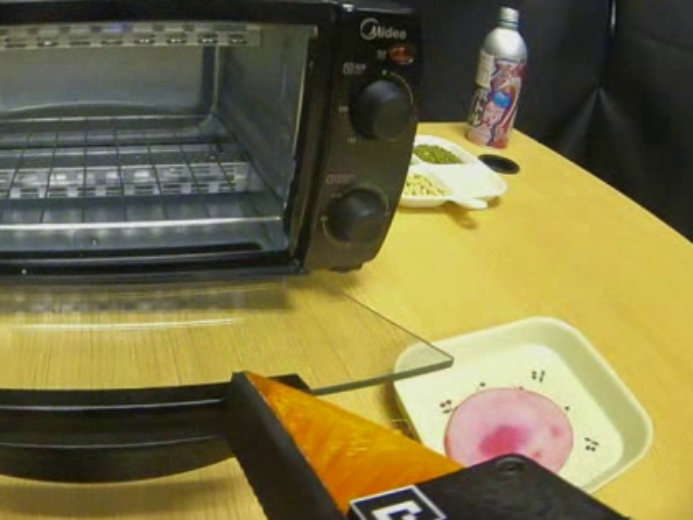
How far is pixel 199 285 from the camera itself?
0.319 metres

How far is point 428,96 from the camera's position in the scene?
764mm

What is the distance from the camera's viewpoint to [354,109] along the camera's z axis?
0.260 m

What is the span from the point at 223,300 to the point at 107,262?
0.075 meters

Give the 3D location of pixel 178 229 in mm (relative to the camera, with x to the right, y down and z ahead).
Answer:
(-100, -20, 304)

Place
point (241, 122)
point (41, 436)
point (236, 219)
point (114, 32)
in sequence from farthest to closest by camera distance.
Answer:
point (241, 122) > point (236, 219) > point (114, 32) > point (41, 436)

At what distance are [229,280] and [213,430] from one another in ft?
0.535

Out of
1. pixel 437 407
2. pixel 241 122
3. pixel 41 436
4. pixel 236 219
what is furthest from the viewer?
pixel 241 122

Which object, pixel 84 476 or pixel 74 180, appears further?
pixel 74 180

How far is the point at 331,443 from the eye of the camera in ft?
0.398

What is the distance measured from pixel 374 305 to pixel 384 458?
0.224 meters

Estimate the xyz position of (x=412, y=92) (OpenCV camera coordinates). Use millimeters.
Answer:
(40, -95, 268)

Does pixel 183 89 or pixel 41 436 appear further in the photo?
pixel 183 89

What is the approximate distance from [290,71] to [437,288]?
0.633 feet

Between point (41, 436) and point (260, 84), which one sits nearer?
point (41, 436)

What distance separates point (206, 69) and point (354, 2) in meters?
0.247

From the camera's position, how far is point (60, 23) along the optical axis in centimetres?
17.5

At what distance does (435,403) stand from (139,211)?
0.221 m

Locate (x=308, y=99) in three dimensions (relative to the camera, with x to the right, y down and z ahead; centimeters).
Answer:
(-1.6, -9.1, 25.8)

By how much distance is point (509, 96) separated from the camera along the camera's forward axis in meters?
0.584

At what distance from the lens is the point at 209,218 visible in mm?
318

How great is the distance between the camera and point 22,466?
0.431 ft

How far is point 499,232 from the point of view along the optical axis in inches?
18.06
